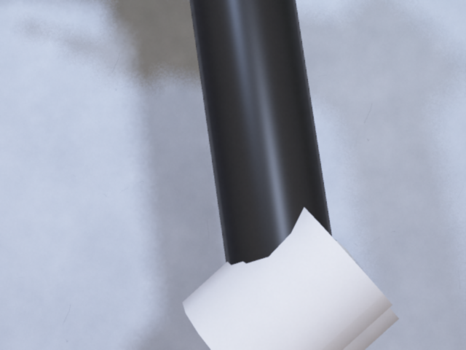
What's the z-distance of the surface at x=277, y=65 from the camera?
roughly 0.505 m
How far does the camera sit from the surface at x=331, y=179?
roughly 0.866 m
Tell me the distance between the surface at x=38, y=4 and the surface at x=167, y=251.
roughly 0.269 m
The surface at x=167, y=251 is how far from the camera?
roughly 0.868 m
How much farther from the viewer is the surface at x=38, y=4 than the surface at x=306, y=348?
roughly 0.380 m
